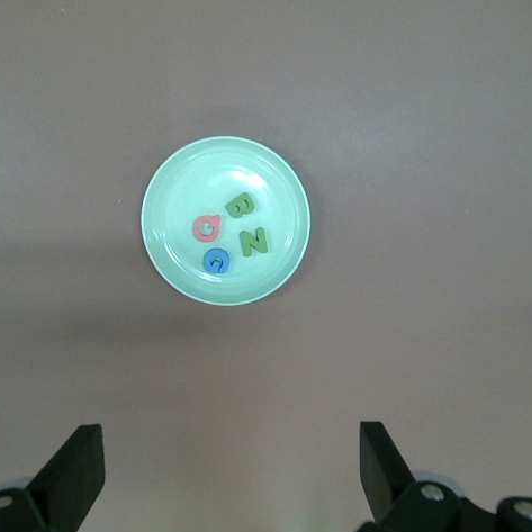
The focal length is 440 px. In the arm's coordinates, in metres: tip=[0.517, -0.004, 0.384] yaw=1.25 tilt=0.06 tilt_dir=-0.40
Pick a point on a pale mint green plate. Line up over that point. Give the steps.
Pale mint green plate: pixel (228, 258)
Where the gripper would land: (249, 265)
Offset right in the image ≈ -0.025 m
Offset up in the image ≈ 0.010 m
Image right, in the arm's axes = (cos(yaw), sin(yaw)) = (cos(1.25), sin(1.25)) = (0.315, 0.949)
Image up, in the arm's axes = (-sin(yaw), cos(yaw)) = (-0.949, 0.315)
Move = offset right * image right + offset up * image up = -0.025 * (0.315, 0.949) + 0.010 * (-0.949, 0.315) = (-0.017, -0.021) m
New position = tip + move = (0.517, -0.004) + (-0.017, -0.021) = (0.500, -0.025) m
Distance to move = sqrt((-0.017)^2 + (-0.021)^2) = 0.027 m
Already lined up (within 0.02 m)? 0.027 >= 0.02, so no
